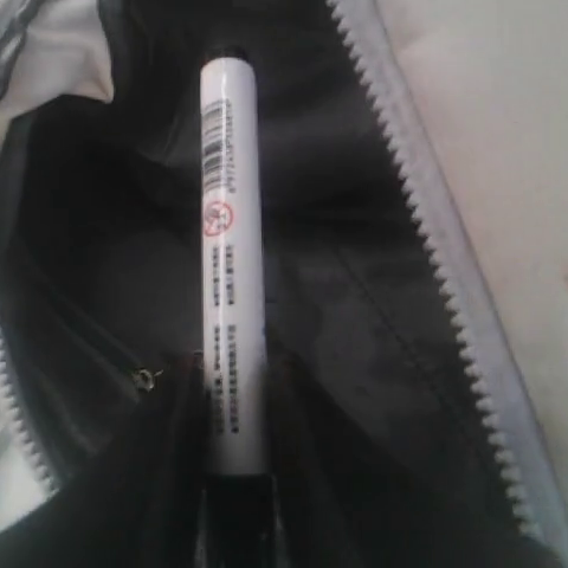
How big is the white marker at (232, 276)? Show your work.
Physical size ~ 8.5 cm
Edge pixels: (229, 53), (236, 475)
Size in the image = sqrt((236 - 229)**2 + (475 - 53)**2) = 422 px
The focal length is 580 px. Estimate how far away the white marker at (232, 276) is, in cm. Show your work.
Depth = focal length * physical size / size in the image = 580 * 8.5 / 422 = 11.7 cm
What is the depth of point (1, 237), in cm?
18.5
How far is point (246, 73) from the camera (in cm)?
12.6
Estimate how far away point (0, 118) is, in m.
0.195
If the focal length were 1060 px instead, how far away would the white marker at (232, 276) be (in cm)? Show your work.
Depth = focal length * physical size / size in the image = 1060 * 8.5 / 422 = 21.4 cm
